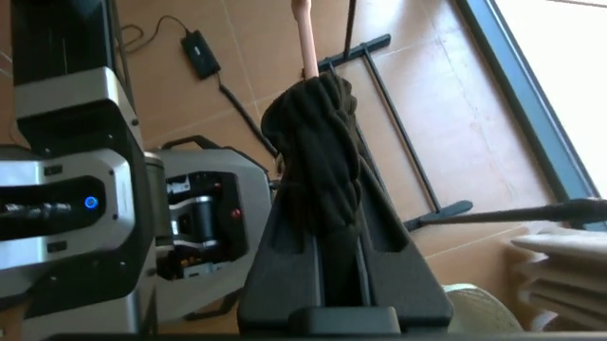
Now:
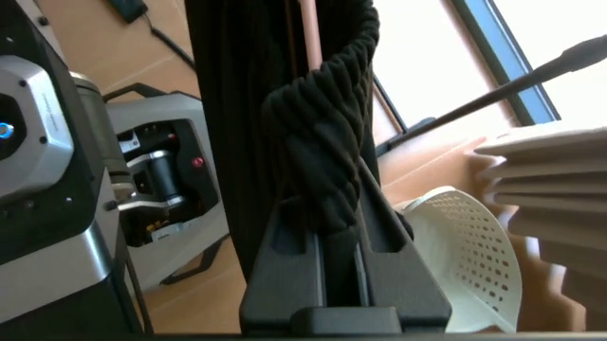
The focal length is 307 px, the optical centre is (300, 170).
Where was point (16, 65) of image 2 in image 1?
[110, 157]
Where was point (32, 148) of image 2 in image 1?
[107, 222]
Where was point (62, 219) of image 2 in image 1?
[114, 279]
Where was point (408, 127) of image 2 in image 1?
[442, 207]
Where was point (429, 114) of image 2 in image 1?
[465, 197]
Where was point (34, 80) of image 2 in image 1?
[119, 170]
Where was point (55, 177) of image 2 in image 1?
[117, 244]
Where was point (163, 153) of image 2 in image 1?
[208, 199]
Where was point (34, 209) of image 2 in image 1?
[97, 267]
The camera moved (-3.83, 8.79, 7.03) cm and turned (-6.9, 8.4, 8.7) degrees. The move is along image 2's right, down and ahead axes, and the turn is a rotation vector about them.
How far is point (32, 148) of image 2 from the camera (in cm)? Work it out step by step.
In image 1: (107, 222)
Lens distortion: small
Corrected for the turn = (107, 222) rotated by (6.9, -8.4, -8.7) degrees = (51, 223)
Parallax in y = 223 - 148 = 75 px
Pixels from centre = 223 - 170 = 53 px
Depth = (focal length × move down - pixels from centre × move ahead) / parallax = (307 × 8.79 - 53 × 7.03) / 75 = (2698.53 - 372.59) / 75 = 2325.94 / 75 = 31.0 cm
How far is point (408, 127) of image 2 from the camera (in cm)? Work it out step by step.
In image 1: (442, 207)
Lens distortion: small
Corrected for the turn = (442, 207) rotated by (6.9, -8.4, -8.7) degrees = (391, 152)
Parallax in y = 152 - 127 = 25 px
Pixels from centre = 152 - 170 = -18 px
Depth = (focal length × move down - pixels from centre × move ahead) / parallax = (307 × 8.79 - (-18) × 7.03) / 25 = (2698.53 - (-126.54)) / 25 = 2825.07 / 25 = 113.0 cm
